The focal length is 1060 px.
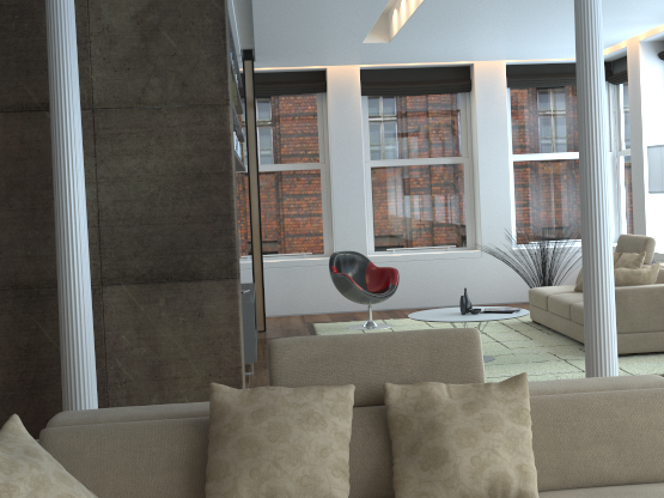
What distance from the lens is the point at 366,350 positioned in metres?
3.88

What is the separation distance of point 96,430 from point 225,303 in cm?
244

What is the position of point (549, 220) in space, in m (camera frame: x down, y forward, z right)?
(-0.36, 13.48, 2.79)

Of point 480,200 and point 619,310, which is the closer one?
point 619,310

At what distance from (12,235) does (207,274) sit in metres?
1.12

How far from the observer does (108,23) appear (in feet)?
19.8

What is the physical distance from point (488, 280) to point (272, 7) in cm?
566

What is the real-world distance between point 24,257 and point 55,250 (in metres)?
0.18

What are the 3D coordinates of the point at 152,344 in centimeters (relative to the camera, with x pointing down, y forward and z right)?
(54, 615, -103)

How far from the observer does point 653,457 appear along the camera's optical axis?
3759 millimetres

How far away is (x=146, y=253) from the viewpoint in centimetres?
612

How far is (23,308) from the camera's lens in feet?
20.0

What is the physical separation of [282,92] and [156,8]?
7.07 m

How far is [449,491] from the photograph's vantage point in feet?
11.5

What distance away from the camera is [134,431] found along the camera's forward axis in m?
3.75

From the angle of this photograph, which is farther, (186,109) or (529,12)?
(529,12)

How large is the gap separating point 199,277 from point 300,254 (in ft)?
23.4

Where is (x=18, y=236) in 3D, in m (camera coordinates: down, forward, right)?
(-0.07, 6.07, -1.77)

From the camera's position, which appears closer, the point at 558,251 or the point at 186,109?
the point at 186,109

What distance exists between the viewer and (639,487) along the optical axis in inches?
146

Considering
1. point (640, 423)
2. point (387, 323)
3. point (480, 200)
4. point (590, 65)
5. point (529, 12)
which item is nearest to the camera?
point (640, 423)

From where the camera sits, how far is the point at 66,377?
5840 mm

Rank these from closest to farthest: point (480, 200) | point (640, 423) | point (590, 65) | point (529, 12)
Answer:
point (640, 423), point (590, 65), point (529, 12), point (480, 200)
